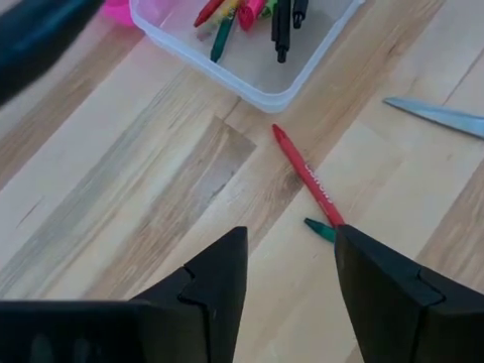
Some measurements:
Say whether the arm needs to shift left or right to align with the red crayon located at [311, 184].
right
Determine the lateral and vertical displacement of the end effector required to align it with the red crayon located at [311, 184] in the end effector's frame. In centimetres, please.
right 2.2 cm, then down 2.1 cm
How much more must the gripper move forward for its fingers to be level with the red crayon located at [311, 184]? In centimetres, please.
11.5 cm
